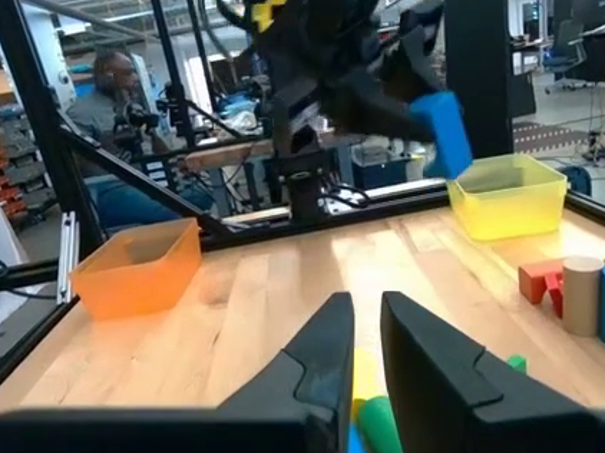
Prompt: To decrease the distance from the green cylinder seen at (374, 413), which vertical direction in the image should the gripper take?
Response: down

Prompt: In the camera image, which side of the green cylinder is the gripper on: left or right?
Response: left

